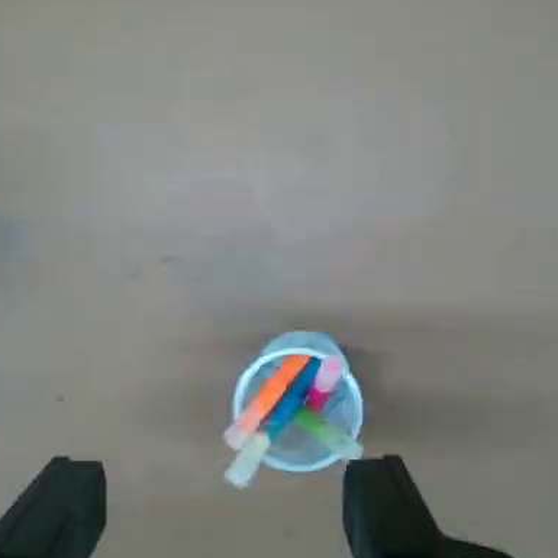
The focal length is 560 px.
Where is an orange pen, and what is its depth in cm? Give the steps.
Pixel: (274, 387)
Edge pixels: (229, 445), (300, 356)
Apparent span = √((300 - 229)² + (445 - 356)²) = 114 px
True span ≈ 8.2 cm
Depth = focal length × true span / apparent span = 560 × 8.2 / 114 = 40.3 cm
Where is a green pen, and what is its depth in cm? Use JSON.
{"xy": [309, 422], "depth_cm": 41.1}
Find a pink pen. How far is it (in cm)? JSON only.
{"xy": [332, 368], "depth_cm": 38.2}
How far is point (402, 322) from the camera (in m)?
0.474
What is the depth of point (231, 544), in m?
0.505
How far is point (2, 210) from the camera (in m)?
0.496
